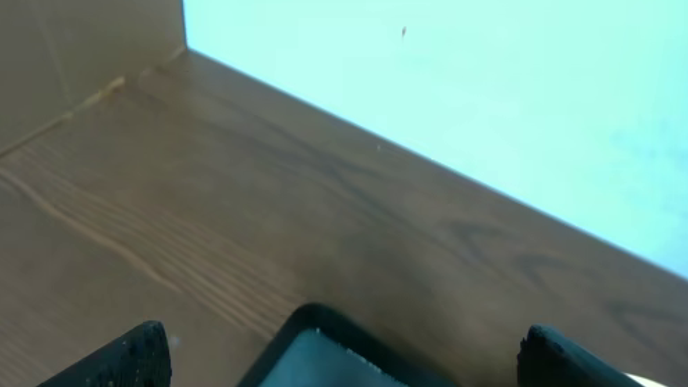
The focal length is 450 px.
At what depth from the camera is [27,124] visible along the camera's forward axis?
1.777ft

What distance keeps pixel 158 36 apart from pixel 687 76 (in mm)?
663

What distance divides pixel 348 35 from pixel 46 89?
0.378 metres

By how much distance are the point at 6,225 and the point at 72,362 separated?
0.181 metres

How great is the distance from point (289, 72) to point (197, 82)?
142 mm

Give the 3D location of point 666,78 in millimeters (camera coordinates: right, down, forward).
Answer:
(322, -115, 442)

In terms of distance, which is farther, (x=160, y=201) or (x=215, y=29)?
(x=215, y=29)

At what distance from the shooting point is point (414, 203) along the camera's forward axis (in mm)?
588

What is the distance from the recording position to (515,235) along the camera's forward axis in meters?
0.580

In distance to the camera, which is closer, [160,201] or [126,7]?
[160,201]

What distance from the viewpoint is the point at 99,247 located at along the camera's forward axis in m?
0.471

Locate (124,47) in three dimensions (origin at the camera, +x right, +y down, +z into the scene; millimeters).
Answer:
(-303, -201, 617)

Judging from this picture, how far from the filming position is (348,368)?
42.5 cm

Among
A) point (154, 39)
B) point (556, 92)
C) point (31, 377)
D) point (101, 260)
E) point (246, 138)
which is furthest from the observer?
point (154, 39)

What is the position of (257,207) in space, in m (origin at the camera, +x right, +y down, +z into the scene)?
(-0.103, 0.016, 0.541)

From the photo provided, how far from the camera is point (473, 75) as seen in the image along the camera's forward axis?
534 millimetres

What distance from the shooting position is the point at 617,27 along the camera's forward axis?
433 mm

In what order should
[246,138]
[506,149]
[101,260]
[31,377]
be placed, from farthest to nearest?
1. [246,138]
2. [506,149]
3. [101,260]
4. [31,377]

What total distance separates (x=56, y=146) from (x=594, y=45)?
2.054ft

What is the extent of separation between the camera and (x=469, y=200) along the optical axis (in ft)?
1.999

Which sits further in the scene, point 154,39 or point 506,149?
point 154,39

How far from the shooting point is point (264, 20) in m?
0.622

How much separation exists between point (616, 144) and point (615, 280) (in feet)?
0.567
